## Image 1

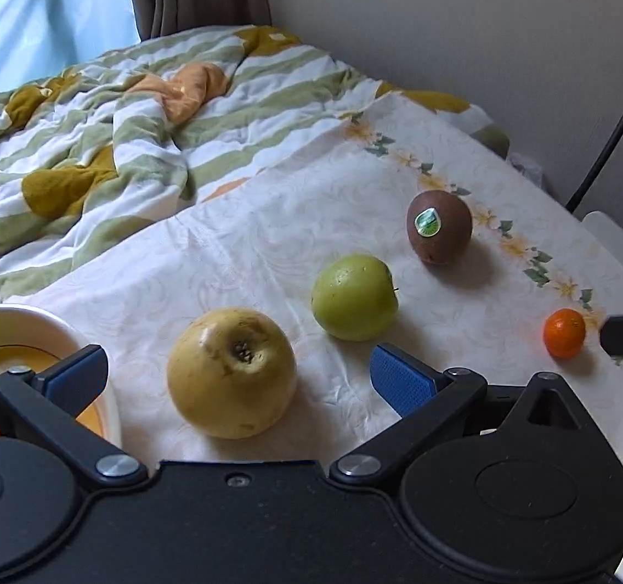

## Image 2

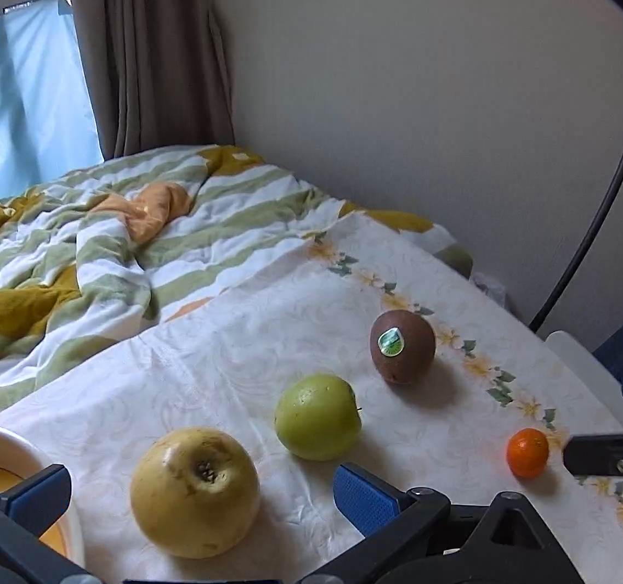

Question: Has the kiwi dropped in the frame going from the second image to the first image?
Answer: no

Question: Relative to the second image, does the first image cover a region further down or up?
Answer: down

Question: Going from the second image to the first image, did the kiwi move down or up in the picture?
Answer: up

